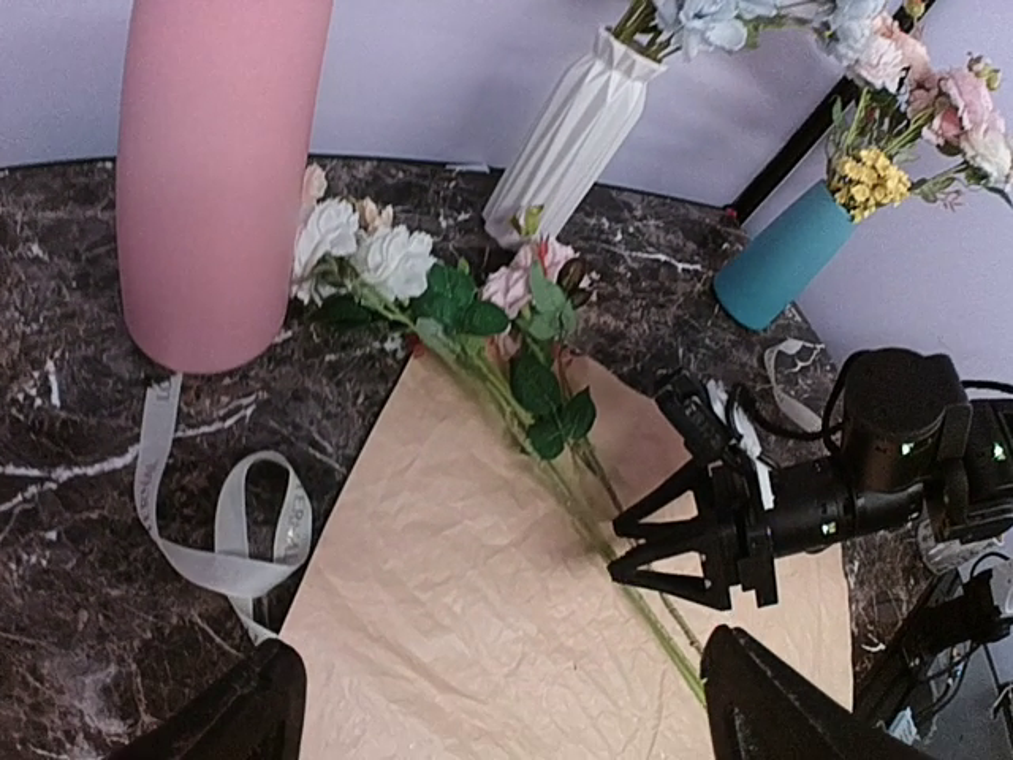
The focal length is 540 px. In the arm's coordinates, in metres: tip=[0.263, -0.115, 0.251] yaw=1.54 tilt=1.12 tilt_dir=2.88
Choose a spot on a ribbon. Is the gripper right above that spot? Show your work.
Ribbon: pixel (227, 570)
Spot straight below the gripper: (334, 706)
Gap right in the picture ~ -0.070 m
Gap up in the picture ~ 0.067 m
Picture right, in the arm's axes = (cos(yaw), sin(yaw)) = (cos(1.54), sin(1.54)) = (0.031, 1.000)
Picture up, in the arm's axes = (-sin(yaw), cos(yaw)) = (-1.000, 0.031)
Move = gap right * picture right + gap up * picture up = -0.070 * (0.031, 1.000) + 0.067 * (-1.000, 0.031) = (-0.069, -0.068) m
New position = tip + move = (0.263, -0.115) + (-0.069, -0.068) = (0.194, -0.183) m
Length of the move = sqrt((-0.069)**2 + (-0.068)**2) = 0.097 m
Lined up (within 0.02 m)? 0.097 >= 0.02, so no
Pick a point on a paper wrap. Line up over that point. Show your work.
Paper wrap: pixel (459, 629)
Spot straight below the gripper: (334, 706)
Gap right in the picture ~ 0.075 m
Gap up in the picture ~ 0.056 m
Picture right, in the arm's axes = (cos(yaw), sin(yaw)) = (cos(1.54), sin(1.54)) = (0.031, 1.000)
Picture up, in the arm's axes = (-sin(yaw), cos(yaw)) = (-1.000, 0.031)
Move = gap right * picture right + gap up * picture up = 0.075 * (0.031, 1.000) + 0.056 * (-1.000, 0.031) = (-0.054, 0.077) m
New position = tip + move = (0.263, -0.115) + (-0.054, 0.077) = (0.209, -0.038) m
Length of the move = sqrt((-0.054)**2 + 0.077**2) = 0.094 m
Lined up before moving (within 0.02 m)? 0.094 >= 0.02, so no
